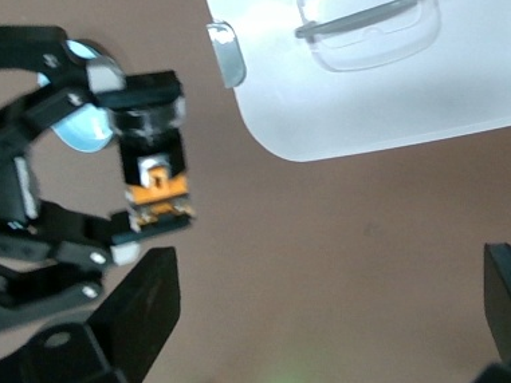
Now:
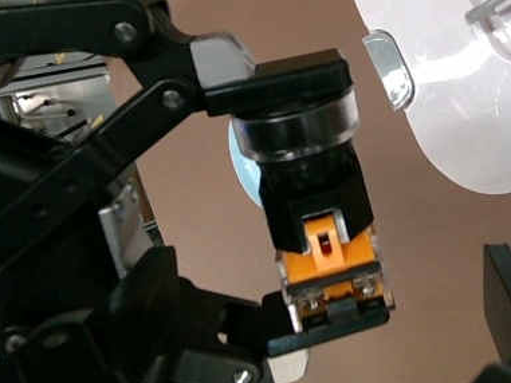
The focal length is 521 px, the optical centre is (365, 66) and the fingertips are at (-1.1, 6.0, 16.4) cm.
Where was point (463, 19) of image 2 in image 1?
[293, 32]
